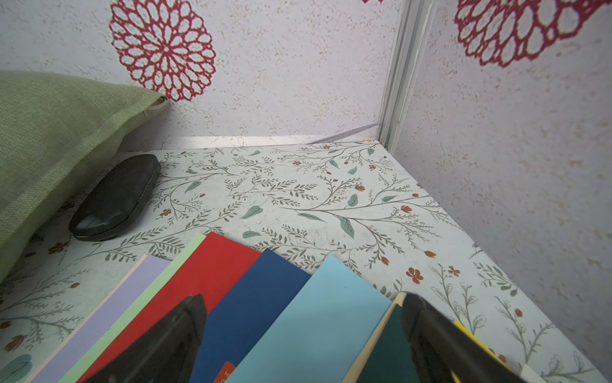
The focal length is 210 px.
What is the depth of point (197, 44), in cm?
39.5
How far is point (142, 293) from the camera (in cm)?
20.6
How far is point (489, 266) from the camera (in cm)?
24.5
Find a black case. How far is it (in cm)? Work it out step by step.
Pixel: (115, 198)
Edge pixels: (84, 241), (154, 155)
Apparent size = √((154 − 84)² + (241 − 155)²) = 111 px
Real size ≈ 15.0 cm
Depth = focal length × real size / apparent size = 210 × 15.0 / 111 = 28.4 cm
